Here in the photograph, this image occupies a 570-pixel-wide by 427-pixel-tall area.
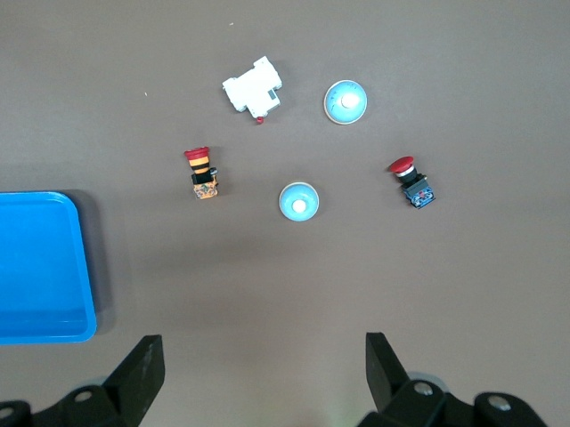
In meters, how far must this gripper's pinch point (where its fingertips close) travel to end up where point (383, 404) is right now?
0.062

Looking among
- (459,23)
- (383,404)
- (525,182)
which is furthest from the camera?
(525,182)

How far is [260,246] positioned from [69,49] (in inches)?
16.58

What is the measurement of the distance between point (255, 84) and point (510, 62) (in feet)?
1.255

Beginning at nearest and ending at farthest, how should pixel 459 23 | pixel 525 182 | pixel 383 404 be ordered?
pixel 383 404, pixel 459 23, pixel 525 182

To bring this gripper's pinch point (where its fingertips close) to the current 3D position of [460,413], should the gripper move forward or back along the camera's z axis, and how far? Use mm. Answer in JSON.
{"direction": "back", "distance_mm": 64}

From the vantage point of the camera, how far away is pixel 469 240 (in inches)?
22.52

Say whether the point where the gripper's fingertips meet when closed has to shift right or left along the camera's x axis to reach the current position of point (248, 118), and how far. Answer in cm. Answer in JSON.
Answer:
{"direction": "left", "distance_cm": 4.8}

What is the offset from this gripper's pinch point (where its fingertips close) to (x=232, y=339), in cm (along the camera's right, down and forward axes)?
(-8.6, 16.4, 45.4)

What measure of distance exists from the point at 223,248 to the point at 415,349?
1.274 feet

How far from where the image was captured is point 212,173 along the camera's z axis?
20.81 inches

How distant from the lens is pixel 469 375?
2.061ft

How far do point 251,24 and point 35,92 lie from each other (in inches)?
13.82

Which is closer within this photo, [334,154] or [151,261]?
[334,154]

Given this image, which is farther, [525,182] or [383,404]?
[525,182]

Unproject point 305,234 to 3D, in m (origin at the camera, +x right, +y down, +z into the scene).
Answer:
(0.031, 0.032, 0.574)

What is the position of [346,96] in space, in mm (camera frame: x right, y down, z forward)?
(85, -168, 487)

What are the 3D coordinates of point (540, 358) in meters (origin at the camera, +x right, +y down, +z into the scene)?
(0.458, 0.261, 0.618)

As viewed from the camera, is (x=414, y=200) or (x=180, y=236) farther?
(x=180, y=236)

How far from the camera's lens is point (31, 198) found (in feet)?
1.758

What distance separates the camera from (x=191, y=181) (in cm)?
55.7

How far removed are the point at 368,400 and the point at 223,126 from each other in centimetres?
55.9

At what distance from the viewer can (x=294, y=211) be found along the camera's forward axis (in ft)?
1.724

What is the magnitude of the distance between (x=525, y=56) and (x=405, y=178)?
0.251 metres

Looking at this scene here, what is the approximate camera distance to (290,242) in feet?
1.894

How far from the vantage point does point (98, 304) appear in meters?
0.606

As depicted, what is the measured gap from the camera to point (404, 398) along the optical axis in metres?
0.101
